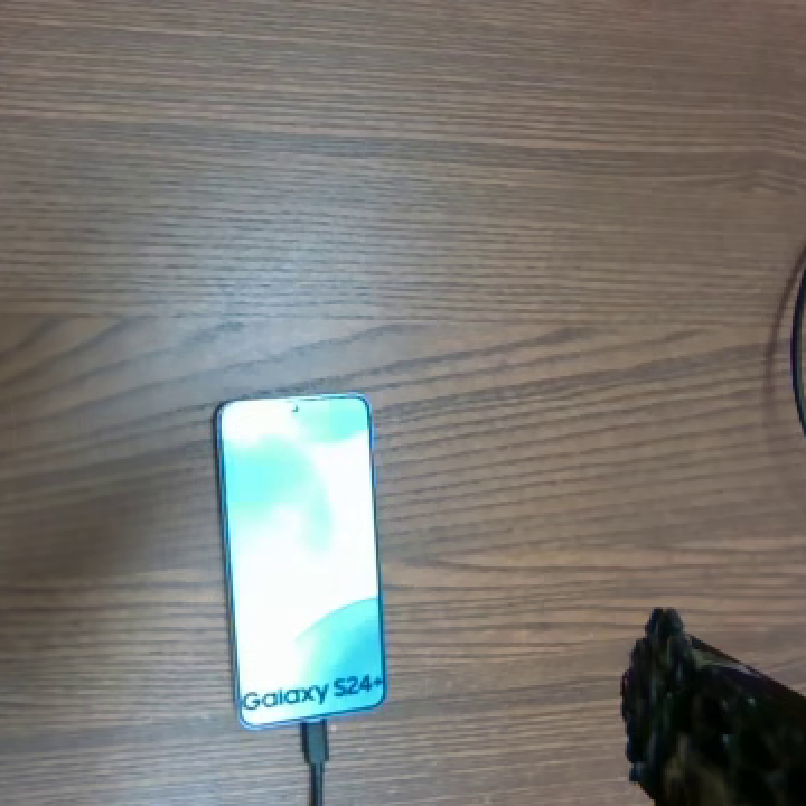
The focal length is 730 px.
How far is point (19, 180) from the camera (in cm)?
32.5
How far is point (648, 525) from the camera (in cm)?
40.2
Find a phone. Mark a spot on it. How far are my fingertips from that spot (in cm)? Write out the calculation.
Where the fingertips would meet: pixel (288, 661), depth: about 9.5 cm
Phone: pixel (296, 439), depth: about 34.8 cm
Ahead = object depth - fingertip depth = 34.8 - 9.5 = 25.3 cm
Right of the fingertips: about 0.2 cm
Down from the fingertips: about -1.7 cm
Total distance = sqrt(ahead^2 + right^2 + down^2) = sqrt(25.3^2 + 0.2^2 + (-1.7)^2) = 25.4 cm
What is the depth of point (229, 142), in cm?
34.5
